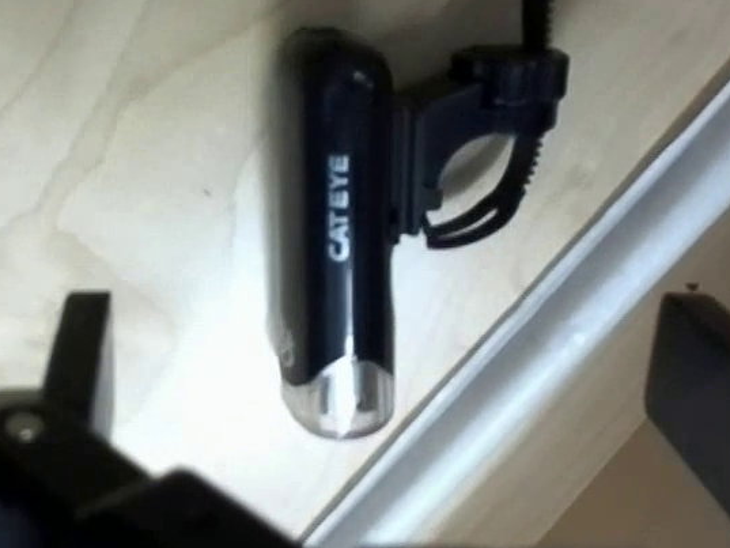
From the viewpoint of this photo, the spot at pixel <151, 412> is 9.8 inches away.
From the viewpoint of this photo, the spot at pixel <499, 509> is 10.8 inches away.
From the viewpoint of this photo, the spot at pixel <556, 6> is 9.1 inches away.
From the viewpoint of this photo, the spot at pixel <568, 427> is 10.6 inches away.
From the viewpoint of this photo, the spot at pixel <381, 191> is 8.1 inches away.
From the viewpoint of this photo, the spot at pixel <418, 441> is 10.2 inches away.
